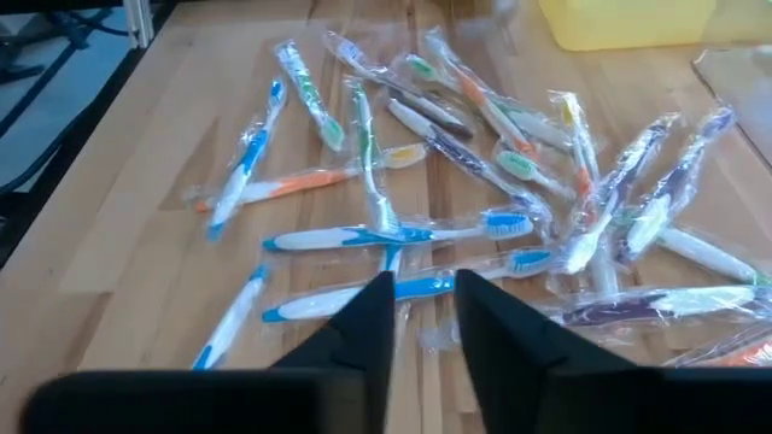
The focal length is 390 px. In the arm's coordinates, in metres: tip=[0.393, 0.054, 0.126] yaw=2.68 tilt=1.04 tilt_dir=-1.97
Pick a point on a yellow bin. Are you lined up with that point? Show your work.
Yellow bin: at (594, 24)
Spot straight below the gripper: (440, 400)
Offset right in the picture: about 0.168 m
Offset up in the picture: about 0.314 m
Picture right, in the arm's axes = (cos(yaw), sin(yaw)) = (cos(2.68), sin(2.68)) = (-0.895, 0.445)
Picture up, in the arm's axes = (-sin(yaw), cos(yaw)) = (-0.445, -0.895)
Move = offset right * picture right + offset up * picture up = 0.168 * (-0.895, 0.445) + 0.314 * (-0.445, -0.895) = (-0.290, -0.206) m
Target = tip + move = (0.393, 0.054) + (-0.290, -0.206) = (0.103, -0.152) m
Distance to move = sqrt((-0.290)^2 + (-0.206)^2) = 0.356 m
Lined up (within 0.02 m)? 0.356 >= 0.02, so no
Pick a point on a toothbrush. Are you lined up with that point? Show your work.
Toothbrush: at (226, 204)
Spot straight below the gripper: (440, 400)
Offset right in the picture: about -0.146 m
Offset up in the picture: about 0.131 m
Picture right, in the arm's axes = (cos(yaw), sin(yaw)) = (cos(2.68), sin(2.68)) = (-0.895, 0.445)
Picture up, in the arm's axes = (-sin(yaw), cos(yaw)) = (-0.445, -0.895)
Move = offset right * picture right + offset up * picture up = -0.146 * (-0.895, 0.445) + 0.131 * (-0.445, -0.895) = (0.072, -0.182) m
Target = tip + move = (0.393, 0.054) + (0.072, -0.182) = (0.465, -0.128) m
Distance to move = sqrt(0.072^2 + (-0.182)^2) = 0.196 m
Lined up (within 0.02 m)? 0.196 >= 0.02, so no
